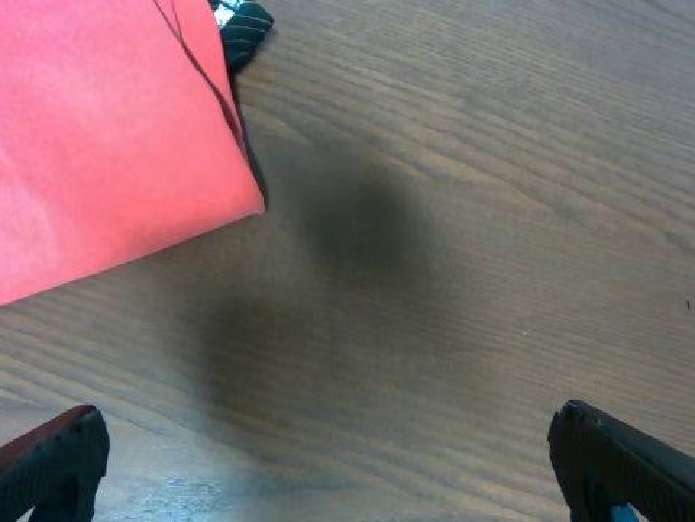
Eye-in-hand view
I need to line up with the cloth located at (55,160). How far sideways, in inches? 4.9 to the left
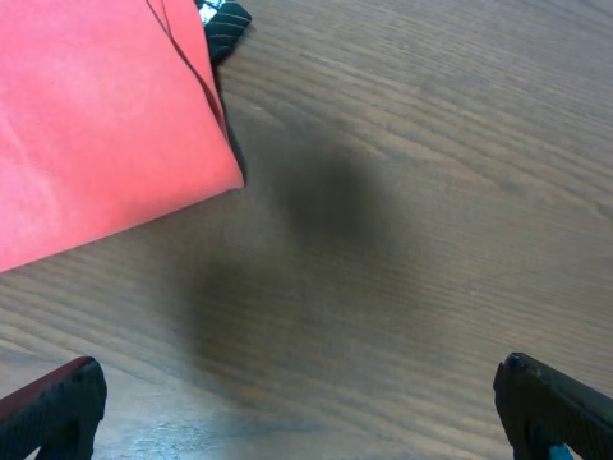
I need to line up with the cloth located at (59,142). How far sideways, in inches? 4.9 to the left
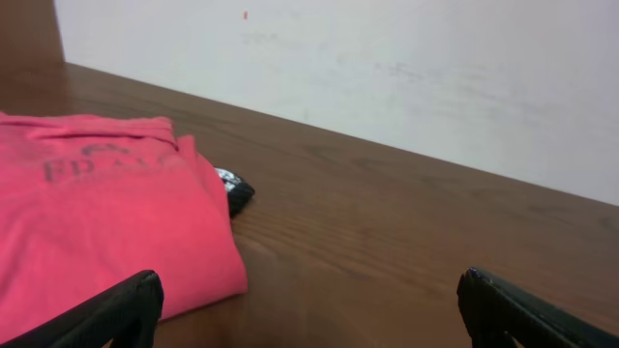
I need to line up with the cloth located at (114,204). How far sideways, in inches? 6.1 to the left
